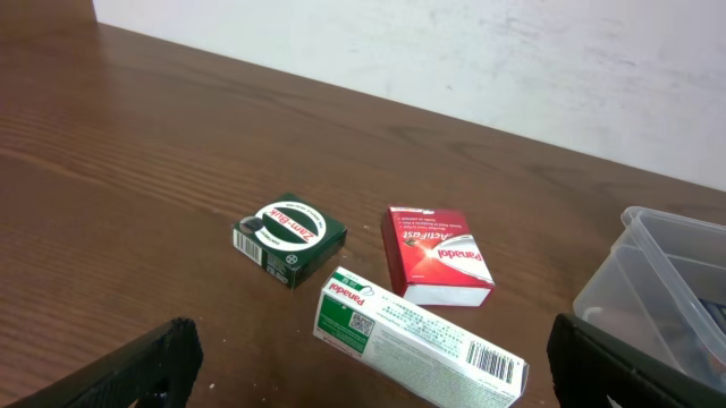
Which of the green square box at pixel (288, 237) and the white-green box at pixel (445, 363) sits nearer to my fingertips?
the white-green box
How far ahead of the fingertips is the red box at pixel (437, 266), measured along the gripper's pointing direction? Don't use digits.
sixteen centimetres
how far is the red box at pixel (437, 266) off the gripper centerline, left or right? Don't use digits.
right five centimetres
